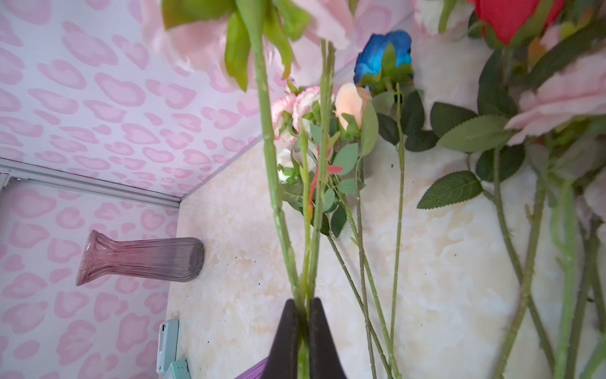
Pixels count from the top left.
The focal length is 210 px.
The photo places point 388,237 at a depth of 9.8 inches.
The vector from point 388,237 to point 100,219 has a length of 31.6 inches.
The actual distance between point 483,207 and point 53,247 is close to 35.4 inches.
In this image, the depth of point 82,54 is roughly 12.9 inches.
Measured from the camera, point 100,219 is 24.9 inches away.
Point 483,207 sits 7.8 inches from the camera.
Of point 210,312 and point 71,191, nearest the camera position is point 210,312.
The photo places point 53,247 at a depth of 21.7 inches.
